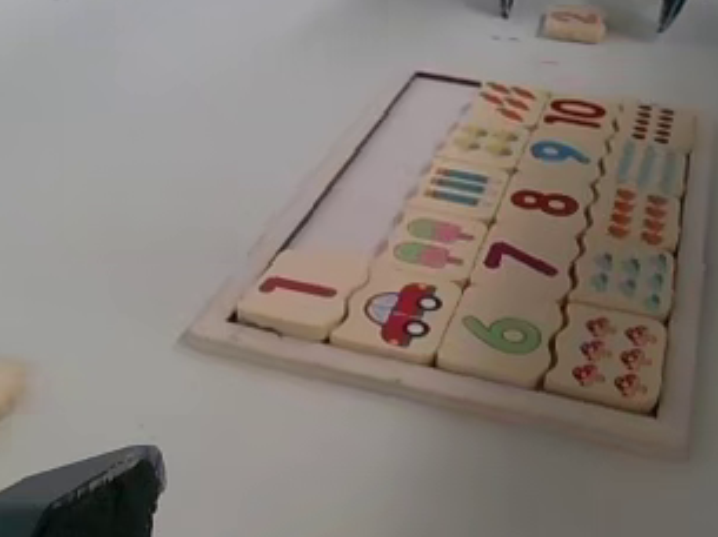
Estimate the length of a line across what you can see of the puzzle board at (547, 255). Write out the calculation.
True span ≈ 12.8 cm
Endpoints: (294, 199), (703, 290)
Apparent span = √((703 - 294)² + (290 - 199)²) = 419 px
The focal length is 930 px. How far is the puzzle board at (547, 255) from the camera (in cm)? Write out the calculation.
Depth = focal length × true span / apparent span = 930 × 12.8 / 419 = 28.4 cm
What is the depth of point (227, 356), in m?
0.234
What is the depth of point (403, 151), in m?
0.325
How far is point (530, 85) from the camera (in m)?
0.385
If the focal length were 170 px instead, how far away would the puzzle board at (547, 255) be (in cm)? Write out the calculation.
Depth = focal length × true span / apparent span = 170 × 12.8 / 419 = 5.2 cm
